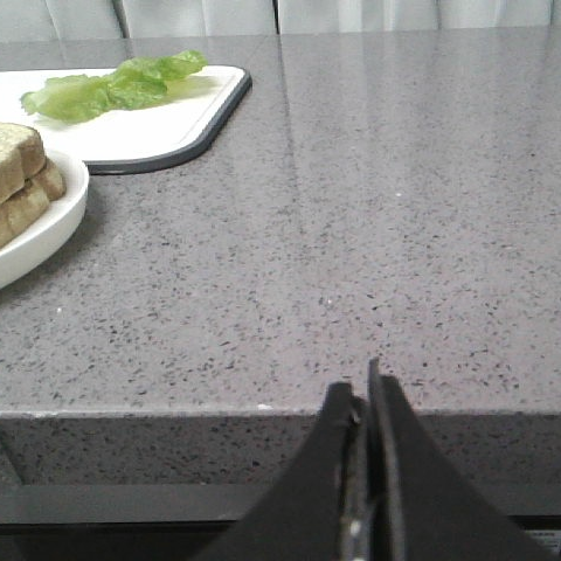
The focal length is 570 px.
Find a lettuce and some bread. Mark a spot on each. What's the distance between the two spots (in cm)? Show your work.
Lettuce: at (78, 98), depth ≈ 44.2 cm
Bread: at (23, 180), depth ≈ 30.3 cm
Difference in the image plane ≈ 9.1 cm
Depth difference = 44.2 - 30.3 = 13.9 cm
Straight-line distance = √(difference in the image plane² + depth difference²) = √(9.1² + 13.9²) = 16.6 cm
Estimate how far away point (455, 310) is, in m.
0.238
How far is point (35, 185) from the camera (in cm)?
30.7
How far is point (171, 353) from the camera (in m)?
0.222
